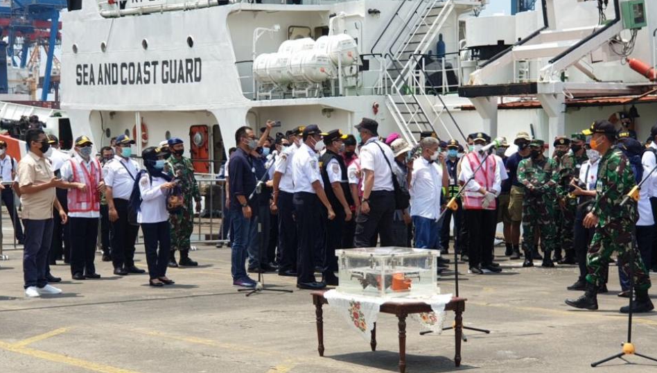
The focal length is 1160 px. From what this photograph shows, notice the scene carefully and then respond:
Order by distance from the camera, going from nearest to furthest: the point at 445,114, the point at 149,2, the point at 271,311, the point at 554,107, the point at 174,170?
the point at 271,311 < the point at 174,170 < the point at 554,107 < the point at 445,114 < the point at 149,2

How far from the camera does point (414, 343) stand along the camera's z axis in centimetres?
912

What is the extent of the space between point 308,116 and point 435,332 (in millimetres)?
14411

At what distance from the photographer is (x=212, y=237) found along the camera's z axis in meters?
19.8

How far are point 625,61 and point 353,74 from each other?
4.99m

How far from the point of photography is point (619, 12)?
18849 millimetres

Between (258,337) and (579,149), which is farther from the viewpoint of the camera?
(579,149)

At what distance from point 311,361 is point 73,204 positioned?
635 centimetres

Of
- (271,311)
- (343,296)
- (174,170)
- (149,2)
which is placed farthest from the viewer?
(149,2)

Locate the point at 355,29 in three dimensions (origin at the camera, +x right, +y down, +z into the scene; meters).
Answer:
(0.55, -3.13, 23.07)

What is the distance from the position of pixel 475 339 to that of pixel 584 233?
2938 mm

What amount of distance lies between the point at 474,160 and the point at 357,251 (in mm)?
6596

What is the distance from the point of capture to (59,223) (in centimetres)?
1582

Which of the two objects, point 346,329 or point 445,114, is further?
point 445,114

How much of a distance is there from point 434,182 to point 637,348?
489 centimetres

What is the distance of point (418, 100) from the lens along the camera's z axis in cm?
2145

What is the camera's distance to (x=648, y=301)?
424 inches

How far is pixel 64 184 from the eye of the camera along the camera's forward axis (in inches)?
477

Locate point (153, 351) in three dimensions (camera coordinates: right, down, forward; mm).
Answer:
(-1339, 1265, 8837)

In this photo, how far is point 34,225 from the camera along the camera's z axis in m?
12.0

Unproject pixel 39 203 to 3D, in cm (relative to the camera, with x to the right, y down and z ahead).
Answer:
(-299, 18, 1194)

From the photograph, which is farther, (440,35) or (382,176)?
(440,35)

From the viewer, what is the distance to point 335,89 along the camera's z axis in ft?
71.6
